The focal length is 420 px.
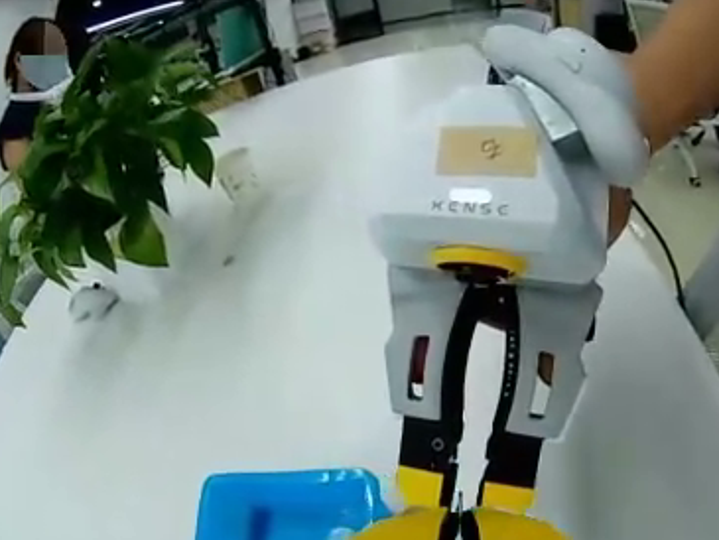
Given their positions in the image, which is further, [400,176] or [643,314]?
[643,314]

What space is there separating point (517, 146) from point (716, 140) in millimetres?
2736

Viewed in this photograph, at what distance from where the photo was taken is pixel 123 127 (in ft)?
1.289

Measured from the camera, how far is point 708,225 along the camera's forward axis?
126.6 cm

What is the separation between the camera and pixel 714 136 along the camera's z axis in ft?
5.729

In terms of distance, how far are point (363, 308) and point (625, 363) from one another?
23.7 centimetres

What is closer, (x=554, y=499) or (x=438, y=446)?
(x=438, y=446)

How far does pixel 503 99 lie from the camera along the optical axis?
104mm

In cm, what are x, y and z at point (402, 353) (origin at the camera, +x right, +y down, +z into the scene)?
(1.8, 3.4, 16.8)

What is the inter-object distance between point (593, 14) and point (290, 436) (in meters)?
5.328

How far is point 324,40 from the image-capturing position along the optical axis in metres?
5.483

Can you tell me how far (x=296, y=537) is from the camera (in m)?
0.238

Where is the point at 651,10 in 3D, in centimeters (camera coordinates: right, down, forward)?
(110.9, -116.2, 117.5)

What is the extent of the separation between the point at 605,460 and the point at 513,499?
12.5 centimetres

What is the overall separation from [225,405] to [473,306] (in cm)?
27.7

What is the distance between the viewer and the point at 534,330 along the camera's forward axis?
0.476ft

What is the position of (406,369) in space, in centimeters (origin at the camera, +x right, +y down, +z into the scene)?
(1.9, 4.1, 16.6)

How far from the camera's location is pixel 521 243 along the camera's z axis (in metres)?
0.097

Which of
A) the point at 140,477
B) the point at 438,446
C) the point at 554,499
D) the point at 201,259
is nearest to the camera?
the point at 438,446

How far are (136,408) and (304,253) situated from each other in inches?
10.48

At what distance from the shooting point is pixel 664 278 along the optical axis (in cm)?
30.2

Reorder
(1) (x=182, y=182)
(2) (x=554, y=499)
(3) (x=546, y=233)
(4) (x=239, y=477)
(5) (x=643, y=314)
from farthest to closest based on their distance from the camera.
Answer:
(1) (x=182, y=182) → (5) (x=643, y=314) → (4) (x=239, y=477) → (2) (x=554, y=499) → (3) (x=546, y=233)

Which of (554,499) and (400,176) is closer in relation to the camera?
(400,176)
